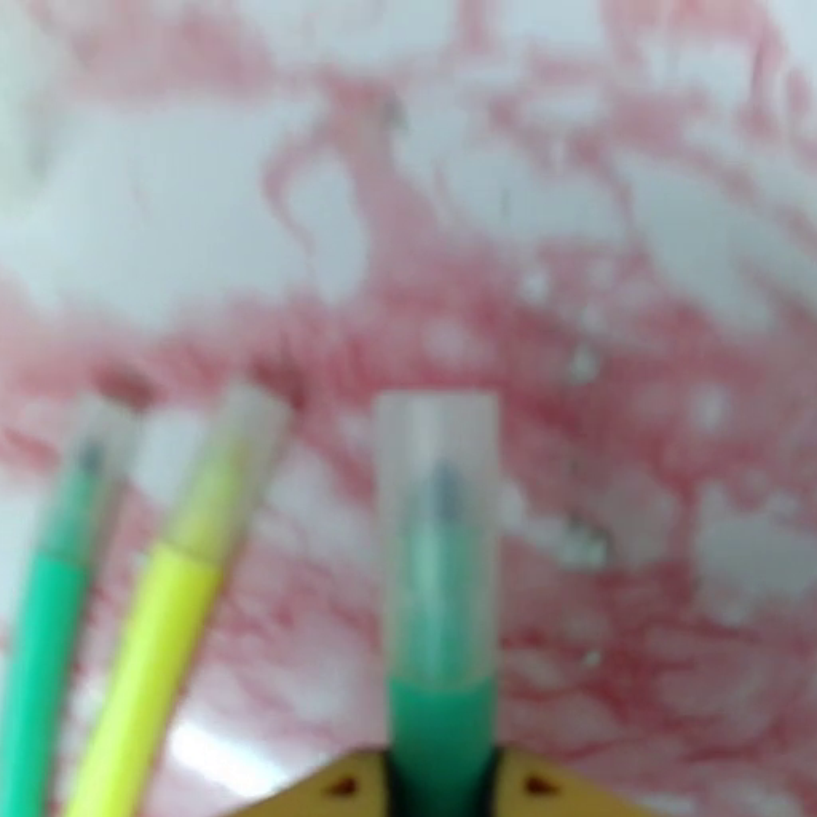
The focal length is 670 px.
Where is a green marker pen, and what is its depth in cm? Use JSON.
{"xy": [438, 439], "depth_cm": 7.7}
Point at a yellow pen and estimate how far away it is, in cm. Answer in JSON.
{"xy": [181, 581], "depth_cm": 12.0}
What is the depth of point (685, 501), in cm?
13.3
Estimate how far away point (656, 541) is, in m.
0.13
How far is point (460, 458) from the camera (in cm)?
7.8
